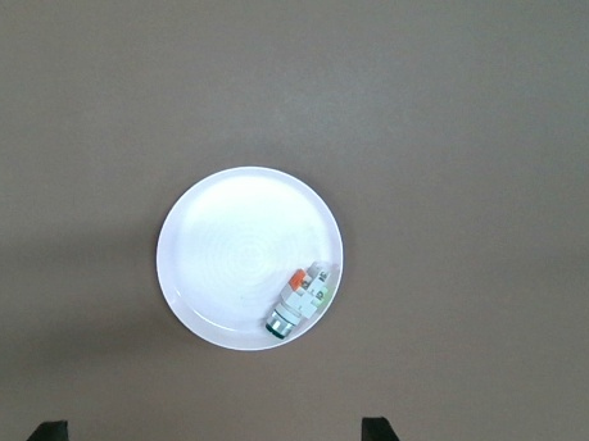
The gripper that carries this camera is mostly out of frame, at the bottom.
Along the line the hand is pointing, how far ahead of the fingertips does the pale plate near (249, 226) lie? [cm] Roughly is fine.
34
Compute the x-y correction (tool frame, no approach) needed to point the gripper at the pale plate. [cm] Roughly is fine.
right 2 and up 4
